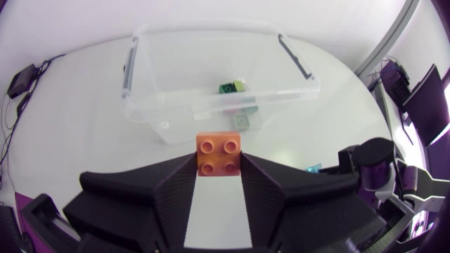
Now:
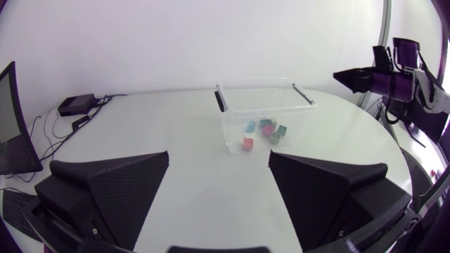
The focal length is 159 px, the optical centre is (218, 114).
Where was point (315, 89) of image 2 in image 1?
[306, 40]
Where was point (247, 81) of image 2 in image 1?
[195, 25]
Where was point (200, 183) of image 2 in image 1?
hidden
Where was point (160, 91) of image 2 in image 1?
[99, 42]
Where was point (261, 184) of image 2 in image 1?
[206, 197]
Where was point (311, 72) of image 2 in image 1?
[306, 19]
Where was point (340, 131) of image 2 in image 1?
[334, 108]
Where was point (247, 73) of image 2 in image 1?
[213, 9]
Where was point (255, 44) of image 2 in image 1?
out of view
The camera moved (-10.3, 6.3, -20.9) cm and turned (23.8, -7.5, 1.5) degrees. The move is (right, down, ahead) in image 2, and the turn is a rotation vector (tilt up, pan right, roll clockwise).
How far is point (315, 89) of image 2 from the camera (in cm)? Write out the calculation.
Same point in image 1: (306, 40)
Lens distortion: too large to triangulate
Depth ≈ 92.5 cm
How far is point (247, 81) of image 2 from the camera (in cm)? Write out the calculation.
Same point in image 1: (195, 25)
Lens distortion: too large to triangulate
Depth ≈ 51.0 cm
